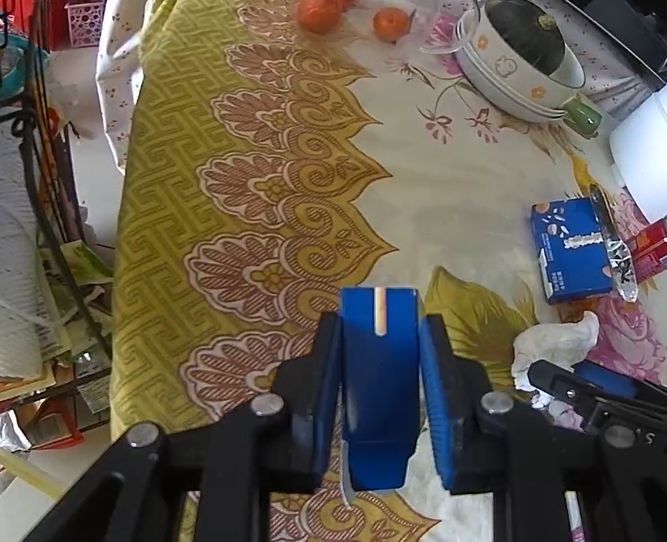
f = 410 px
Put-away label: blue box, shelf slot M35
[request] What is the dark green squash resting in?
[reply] The dark green squash is resting in a white bowl.
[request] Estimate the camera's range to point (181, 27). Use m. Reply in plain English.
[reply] Looks like 0.271 metres.
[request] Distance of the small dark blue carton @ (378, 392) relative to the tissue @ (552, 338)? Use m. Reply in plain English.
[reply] Just about 0.202 metres.
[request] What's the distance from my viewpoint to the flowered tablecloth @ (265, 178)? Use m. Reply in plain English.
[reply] Somewhere near 0.251 metres.
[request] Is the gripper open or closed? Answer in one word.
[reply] Open
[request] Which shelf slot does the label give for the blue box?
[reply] Slot M35
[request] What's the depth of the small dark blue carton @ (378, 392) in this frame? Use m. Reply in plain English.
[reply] 0.113 metres or so.
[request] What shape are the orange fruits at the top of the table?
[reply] The orange fruits are round.
